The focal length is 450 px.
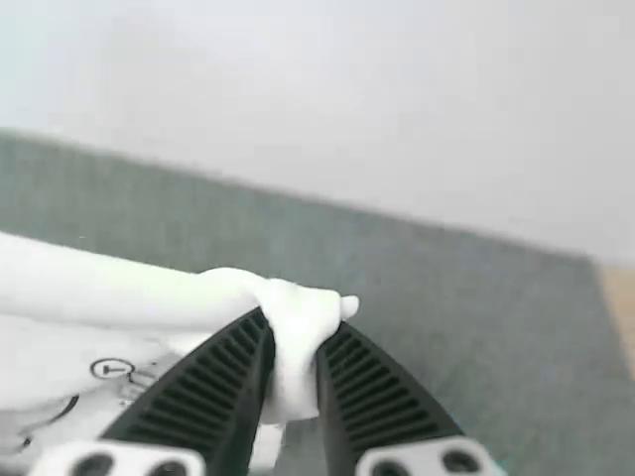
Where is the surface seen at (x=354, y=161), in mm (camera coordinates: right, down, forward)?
(31, -87, 502)

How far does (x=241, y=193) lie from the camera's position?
52.7 centimetres

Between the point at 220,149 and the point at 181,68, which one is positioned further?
the point at 220,149

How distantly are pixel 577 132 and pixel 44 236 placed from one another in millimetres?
543

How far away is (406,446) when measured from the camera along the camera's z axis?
0.254 feet

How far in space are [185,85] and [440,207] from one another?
318 mm

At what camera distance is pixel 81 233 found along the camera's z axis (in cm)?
45.5

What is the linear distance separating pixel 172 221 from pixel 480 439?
377mm

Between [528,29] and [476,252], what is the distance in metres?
0.259

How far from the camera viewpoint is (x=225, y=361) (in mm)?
103

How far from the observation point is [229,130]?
484mm

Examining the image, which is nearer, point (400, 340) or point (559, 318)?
point (400, 340)

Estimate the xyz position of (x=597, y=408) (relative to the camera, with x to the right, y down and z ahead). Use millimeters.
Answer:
(278, 174, 459)

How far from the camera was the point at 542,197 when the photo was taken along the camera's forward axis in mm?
523

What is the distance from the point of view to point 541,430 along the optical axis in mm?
432

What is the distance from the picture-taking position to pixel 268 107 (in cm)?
45.9
